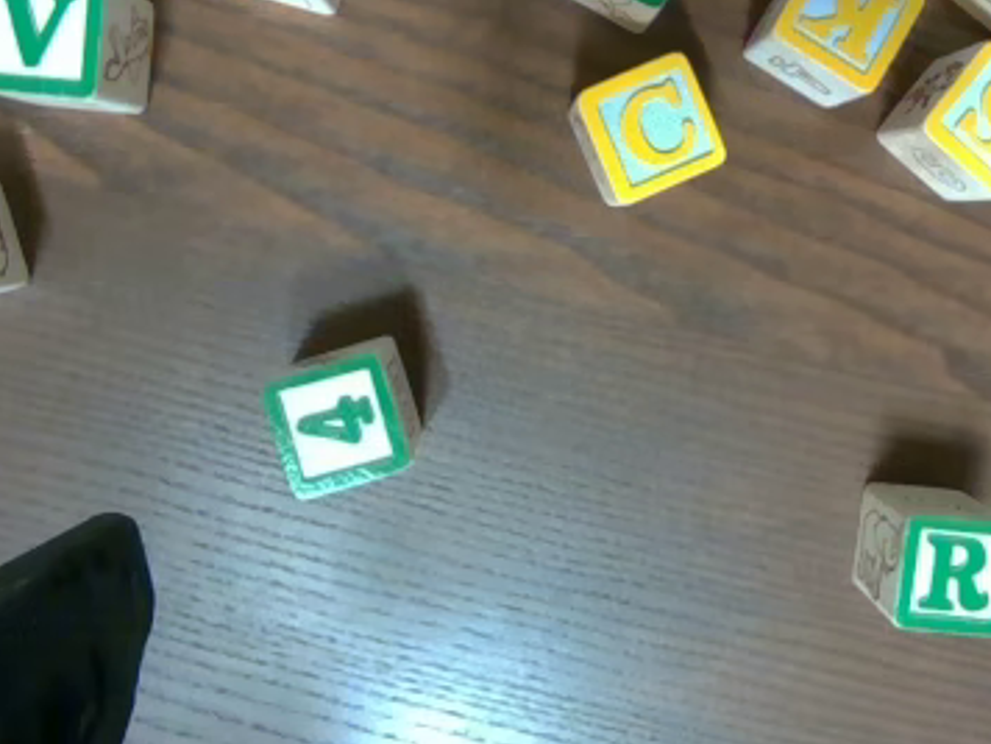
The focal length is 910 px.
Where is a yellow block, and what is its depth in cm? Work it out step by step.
Position in the image: (641, 118)
Edges: (589, 154), (705, 105)
Size in the image = sqrt((705 - 589)**2 + (154 - 105)**2) = 126 px
Actual size ~ 3.1 cm
Depth = focal length * actual size / size in the image = 910 * 3.1 / 126 = 22.4 cm
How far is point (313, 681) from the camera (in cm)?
25.1
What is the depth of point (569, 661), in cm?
25.5
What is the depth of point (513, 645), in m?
0.25
